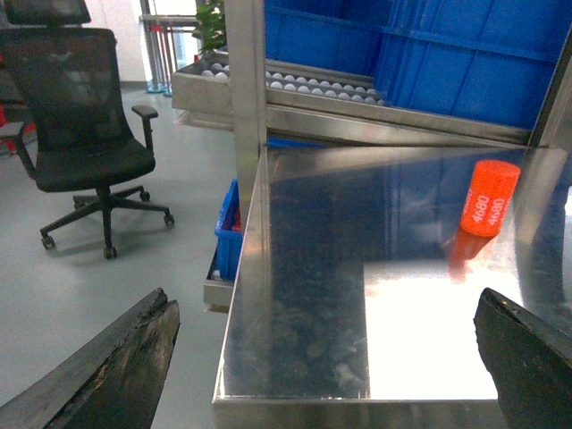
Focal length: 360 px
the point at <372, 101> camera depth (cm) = 96.8
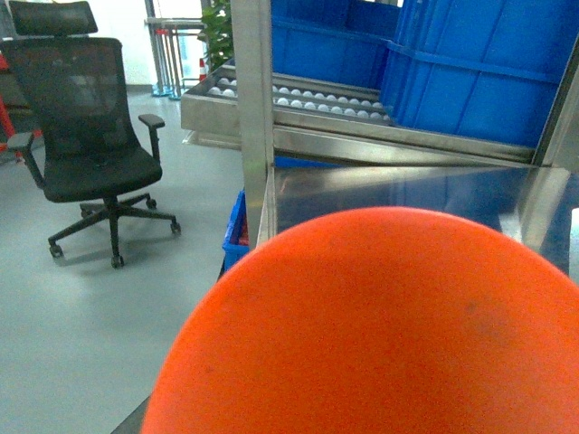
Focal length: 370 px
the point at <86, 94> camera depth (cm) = 173.8
